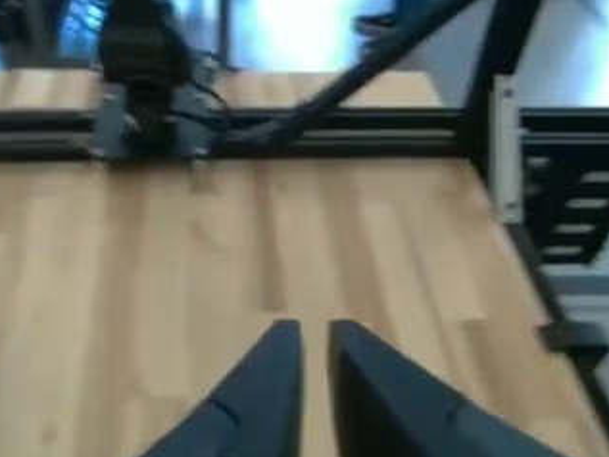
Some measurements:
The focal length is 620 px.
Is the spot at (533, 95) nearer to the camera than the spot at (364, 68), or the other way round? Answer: The nearer one is the spot at (364, 68).
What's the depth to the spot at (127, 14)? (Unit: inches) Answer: Looks like 22.6 inches.
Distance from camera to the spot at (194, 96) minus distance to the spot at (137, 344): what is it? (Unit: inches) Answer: 7.2 inches.
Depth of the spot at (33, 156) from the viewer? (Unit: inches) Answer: Approximately 26.7 inches.
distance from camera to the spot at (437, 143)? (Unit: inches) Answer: About 29.6 inches from the camera.
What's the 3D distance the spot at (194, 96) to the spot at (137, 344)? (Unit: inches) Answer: It comes to 12.1 inches.
